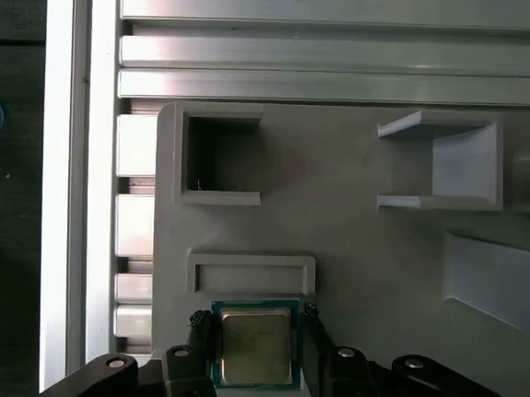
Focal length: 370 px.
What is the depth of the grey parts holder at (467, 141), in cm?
14.3
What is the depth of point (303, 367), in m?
0.141
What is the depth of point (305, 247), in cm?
17.7
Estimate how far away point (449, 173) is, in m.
0.165
